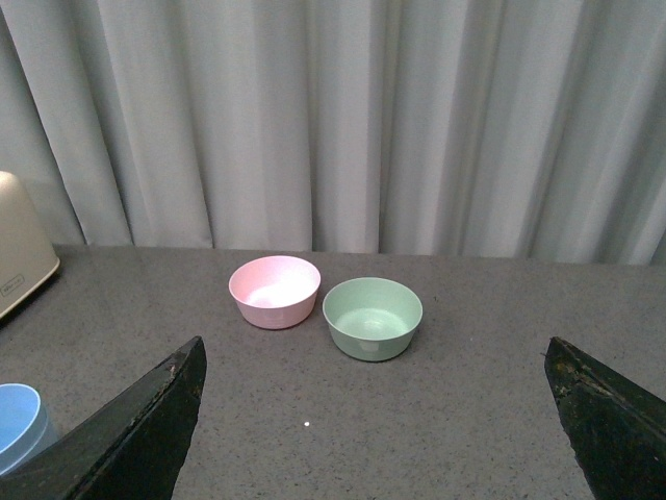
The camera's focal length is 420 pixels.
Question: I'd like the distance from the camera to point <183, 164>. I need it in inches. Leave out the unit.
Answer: 25.4

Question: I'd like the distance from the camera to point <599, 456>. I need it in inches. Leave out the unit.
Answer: 3.2

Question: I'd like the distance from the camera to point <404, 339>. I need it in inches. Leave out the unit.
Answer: 18.1

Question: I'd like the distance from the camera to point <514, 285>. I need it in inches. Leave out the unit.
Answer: 24.5

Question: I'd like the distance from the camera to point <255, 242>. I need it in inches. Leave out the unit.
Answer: 28.3

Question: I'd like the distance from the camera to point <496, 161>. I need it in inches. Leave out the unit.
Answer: 25.9

